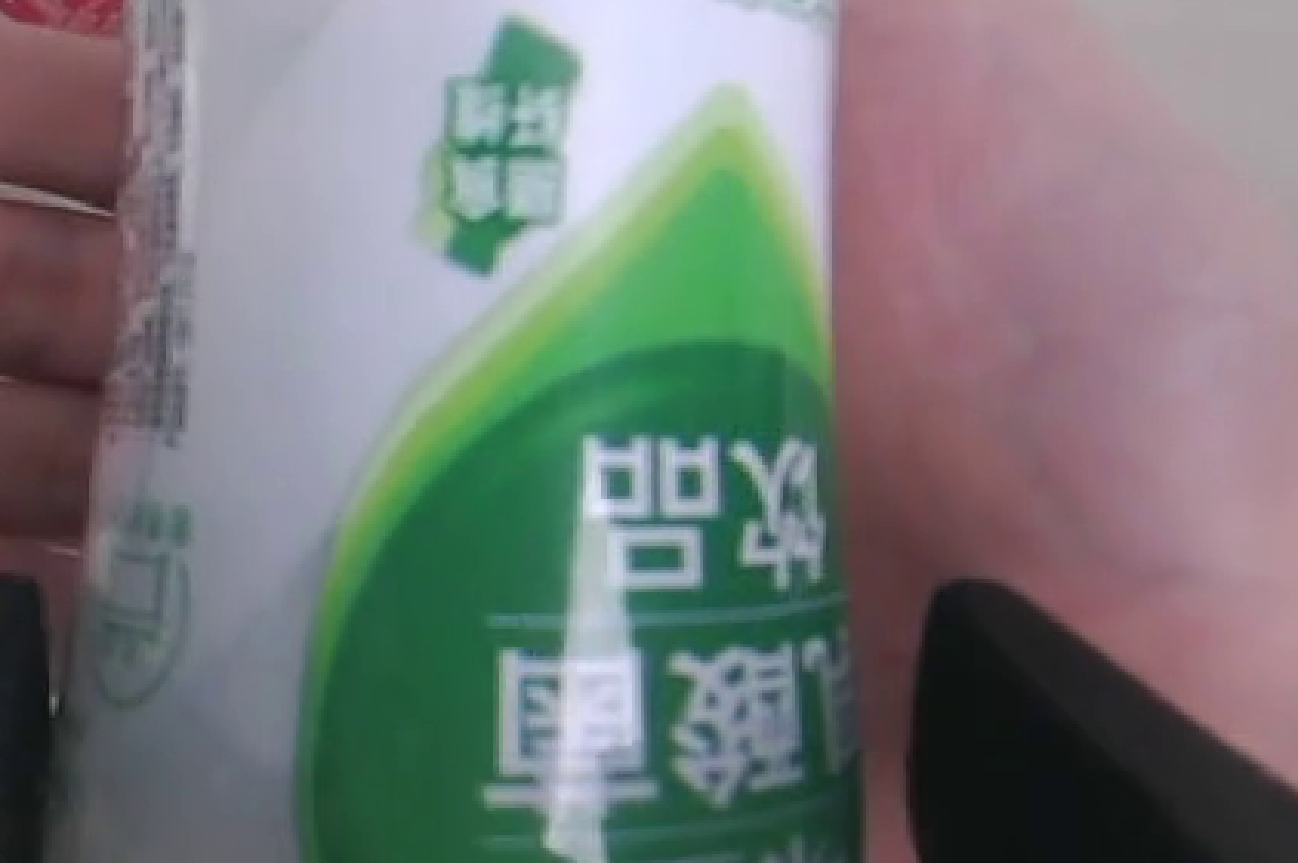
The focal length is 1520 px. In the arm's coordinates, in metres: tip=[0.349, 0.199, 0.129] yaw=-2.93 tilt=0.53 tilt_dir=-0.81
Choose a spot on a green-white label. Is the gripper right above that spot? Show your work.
Green-white label: pixel (516, 362)
Where the gripper would land: (498, 693)
Offset right in the picture: about 0.010 m
Offset up in the picture: about 0.026 m
Picture right, in the arm's axes = (cos(yaw), sin(yaw)) = (cos(-2.93), sin(-2.93)) = (-0.978, -0.210)
Picture up, in the arm's axes = (-sin(yaw), cos(yaw)) = (0.210, -0.978)
Move = offset right * picture right + offset up * picture up = 0.010 * (-0.978, -0.210) + 0.026 * (0.210, -0.978) = (-0.004, -0.028) m
New position = tip + move = (0.349, 0.199) + (-0.004, -0.028) = (0.345, 0.171) m
Length of the move = sqrt((-0.004)^2 + (-0.028)^2) = 0.028 m
Lined up (within 0.02 m)? 0.028 >= 0.02, so no
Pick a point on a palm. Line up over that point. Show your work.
Palm: pixel (1071, 297)
Where the gripper would land: (498, 693)
Offset right in the picture: about 0.046 m
Offset up in the picture: about 0.033 m
Picture right, in the arm's axes = (cos(yaw), sin(yaw)) = (cos(-2.93), sin(-2.93)) = (-0.978, -0.210)
Picture up, in the arm's axes = (-sin(yaw), cos(yaw)) = (0.210, -0.978)
Move = offset right * picture right + offset up * picture up = 0.046 * (-0.978, -0.210) + 0.033 * (0.210, -0.978) = (-0.038, -0.042) m
New position = tip + move = (0.349, 0.199) + (-0.038, -0.042) = (0.311, 0.157) m
Length of the move = sqrt((-0.038)^2 + (-0.042)^2) = 0.057 m
Lined up already (within 0.02 m)? 0.057 >= 0.02, so no
